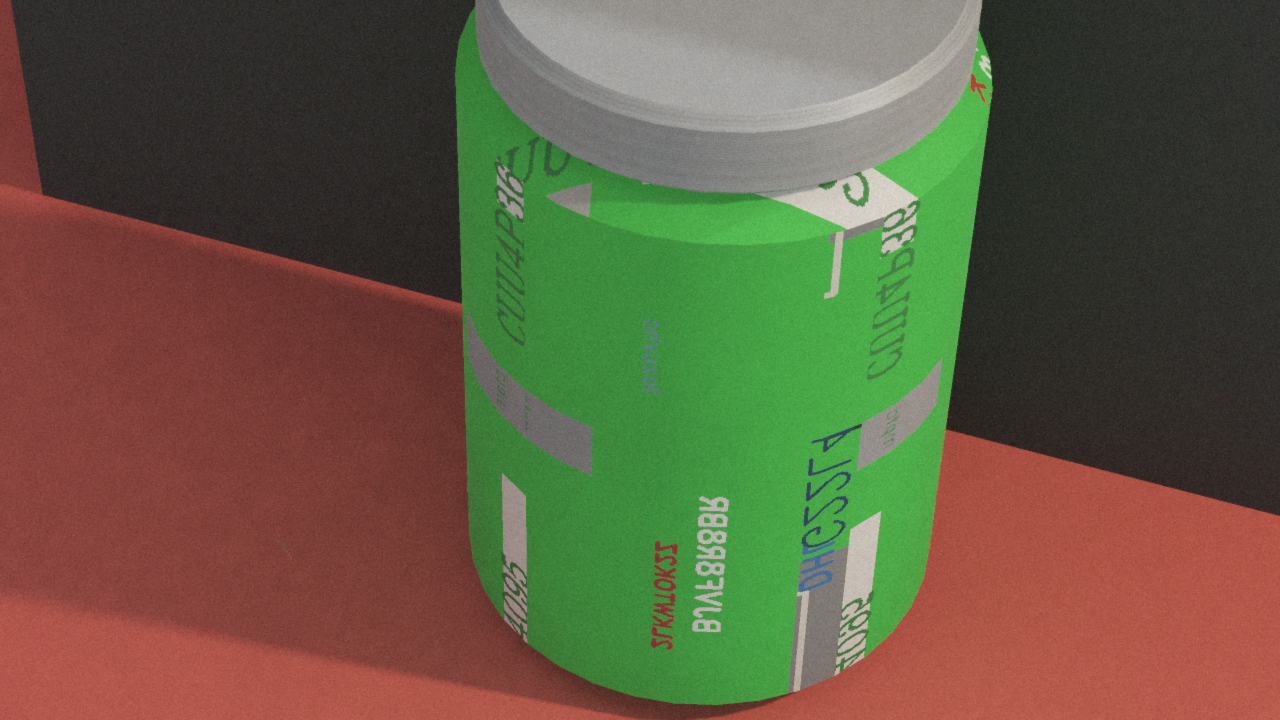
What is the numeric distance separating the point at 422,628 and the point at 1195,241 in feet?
0.485

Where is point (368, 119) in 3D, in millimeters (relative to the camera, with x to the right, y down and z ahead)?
(-50, -44, 532)

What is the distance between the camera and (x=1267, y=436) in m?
0.509

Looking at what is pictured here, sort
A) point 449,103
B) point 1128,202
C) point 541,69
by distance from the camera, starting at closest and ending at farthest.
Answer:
point 541,69, point 1128,202, point 449,103

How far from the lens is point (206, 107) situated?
54.4cm

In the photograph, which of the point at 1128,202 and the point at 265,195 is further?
the point at 265,195

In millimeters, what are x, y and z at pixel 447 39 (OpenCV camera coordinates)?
(-34, -57, 512)

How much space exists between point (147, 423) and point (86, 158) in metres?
0.064

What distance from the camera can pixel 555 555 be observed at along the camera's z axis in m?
0.466

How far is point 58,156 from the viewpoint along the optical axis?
22.33 inches

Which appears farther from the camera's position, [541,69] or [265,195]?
[265,195]

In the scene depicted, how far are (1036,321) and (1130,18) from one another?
0.228ft

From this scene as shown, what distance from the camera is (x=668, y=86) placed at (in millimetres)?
401

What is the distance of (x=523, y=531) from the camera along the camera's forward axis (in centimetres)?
46.9

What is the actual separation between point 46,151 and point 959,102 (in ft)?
0.714

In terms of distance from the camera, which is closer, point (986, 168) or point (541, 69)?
point (541, 69)

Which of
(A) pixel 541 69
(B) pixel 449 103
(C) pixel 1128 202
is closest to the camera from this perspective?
(A) pixel 541 69

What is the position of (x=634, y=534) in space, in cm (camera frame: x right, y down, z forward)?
(-0.1, 2.7, 45.3)

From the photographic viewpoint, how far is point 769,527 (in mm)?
450

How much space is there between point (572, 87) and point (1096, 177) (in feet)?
0.389

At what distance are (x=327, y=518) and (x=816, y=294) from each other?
0.134 meters

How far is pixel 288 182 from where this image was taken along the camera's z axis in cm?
55.0

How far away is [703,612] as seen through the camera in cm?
46.3
